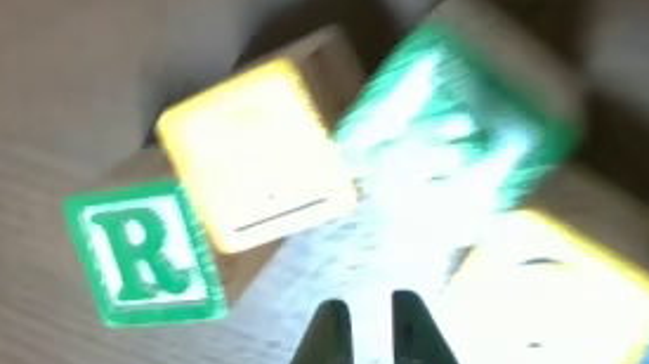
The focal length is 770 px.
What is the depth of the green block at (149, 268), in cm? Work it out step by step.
Real span ≈ 2.8 cm
Opposite edges: (124, 188), (166, 321)
Span in the image = √((166 - 124)² + (321 - 188)²) = 139 px
Distance = focal length · real span / span in the image = 770 · 2.8 / 139 = 15.5 cm
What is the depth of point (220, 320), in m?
0.187
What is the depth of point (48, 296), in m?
0.201
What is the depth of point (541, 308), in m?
0.129
